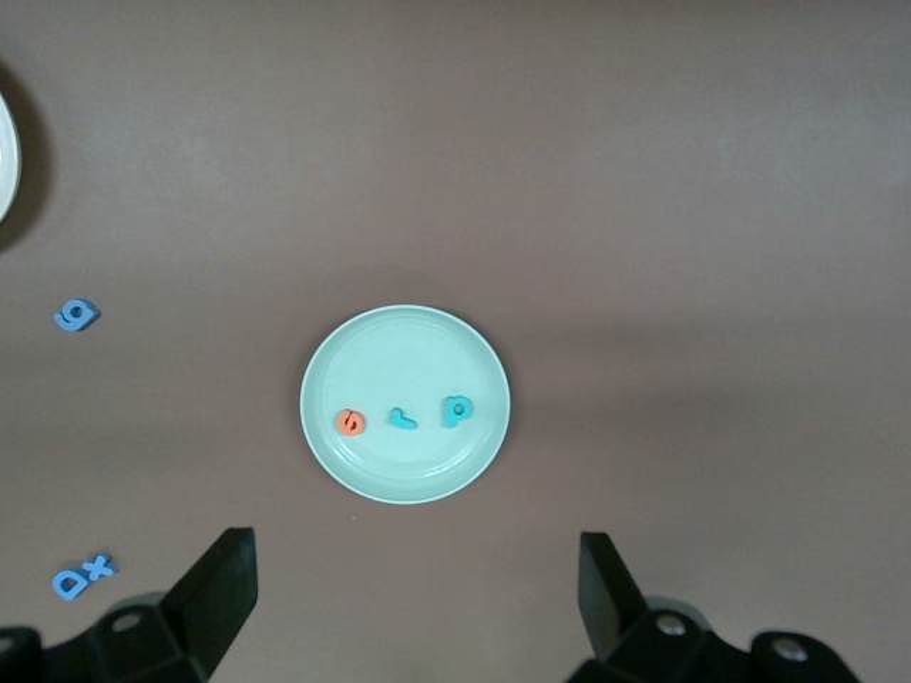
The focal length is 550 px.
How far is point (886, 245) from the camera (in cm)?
54.1
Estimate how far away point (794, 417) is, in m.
0.574
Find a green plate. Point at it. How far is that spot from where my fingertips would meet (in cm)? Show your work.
Where the fingertips would meet: pixel (422, 544), depth ≈ 16.4 cm
Green plate: pixel (413, 477), depth ≈ 55.5 cm
Ahead = object depth - fingertip depth = 55.5 - 16.4 = 39.1 cm
Right of the fingertips ≈ -3.5 cm
Down from the fingertips ≈ 7.5 cm
Total distance = sqrt(ahead^2 + right^2 + down^2) = sqrt(39.1^2 + (-3.5)^2 + 7.5^2) = 40.0 cm
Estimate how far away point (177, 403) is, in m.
0.536
